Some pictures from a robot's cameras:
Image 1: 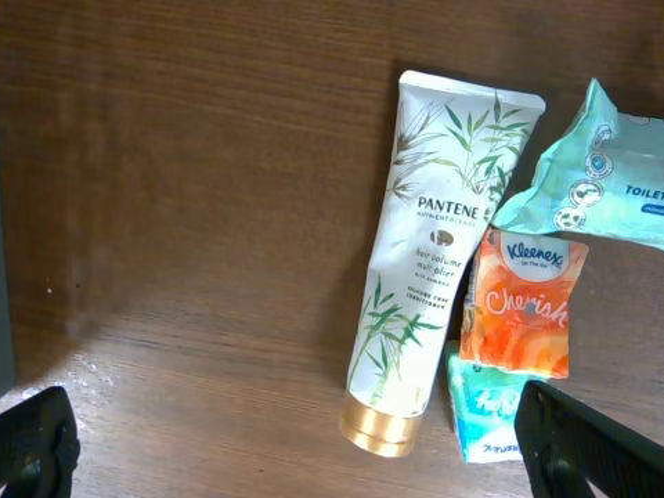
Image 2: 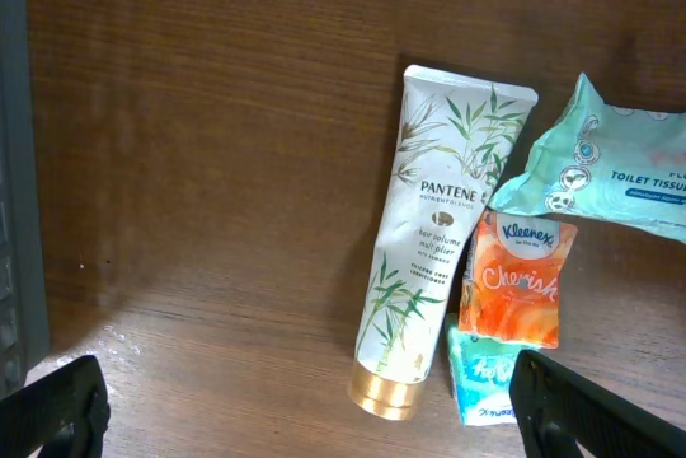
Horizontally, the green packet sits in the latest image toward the right.
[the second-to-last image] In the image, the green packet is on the right.
